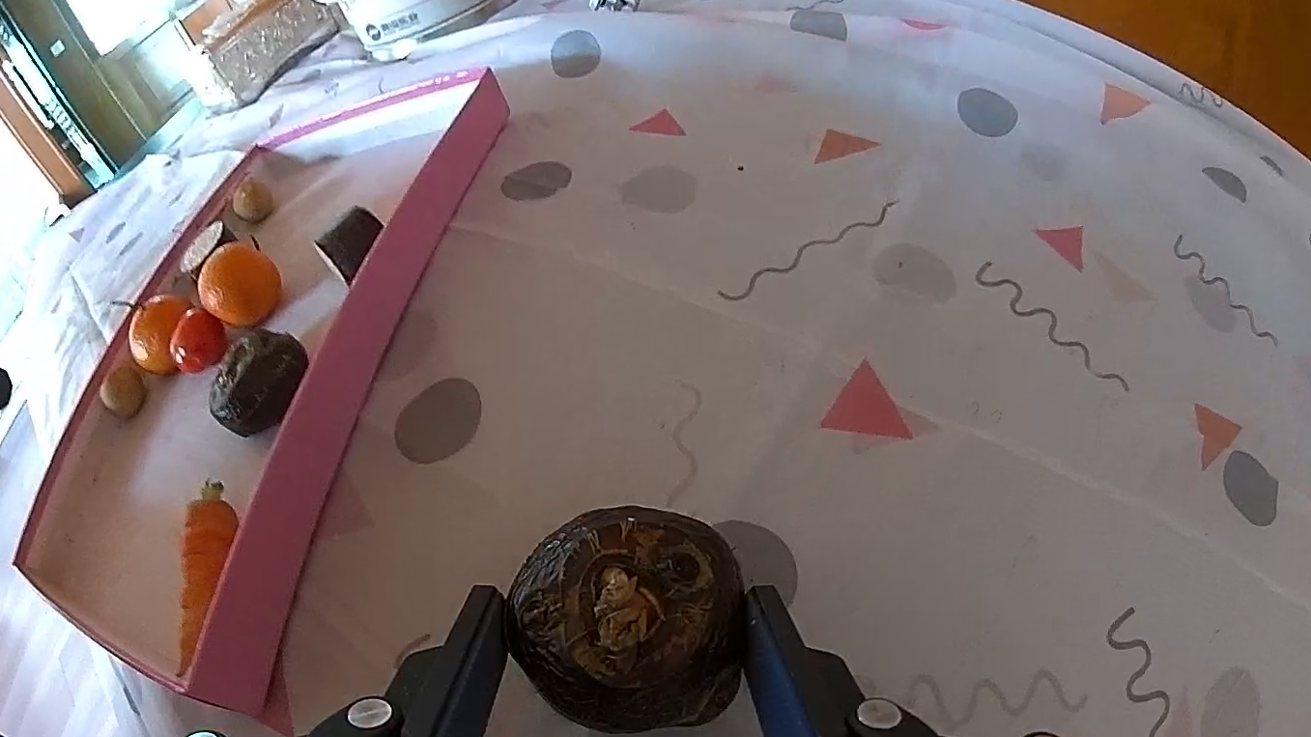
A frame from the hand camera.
If air were blown at the carrot from the outside inward toward the photo's middle, which way would the carrot be pushed, left or right?
right
Suppose a robot drags the carrot a little to the right. Relative to the image, is that away from the centre or toward the centre?
toward the centre
If this photo were printed and then turned round through a half circle, which side would the pink tray at (x=116, y=535) be on, left or right?
right
Which side border of the image, right or left, has more space between it and the pink tray at (x=116, y=535)?
right
